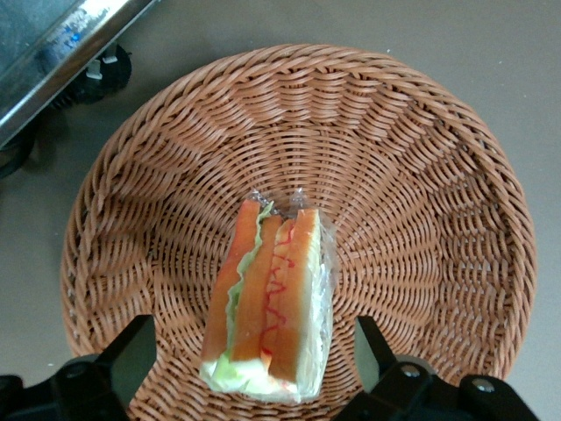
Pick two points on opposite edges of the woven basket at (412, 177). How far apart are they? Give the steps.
Physical span: about 28.1 cm
Opposite edges: (67, 232), (532, 232)
Span in pixels = 532 - 67 = 465 px
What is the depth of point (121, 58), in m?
0.216
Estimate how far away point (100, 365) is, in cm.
11.3
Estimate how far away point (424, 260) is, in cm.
25.2
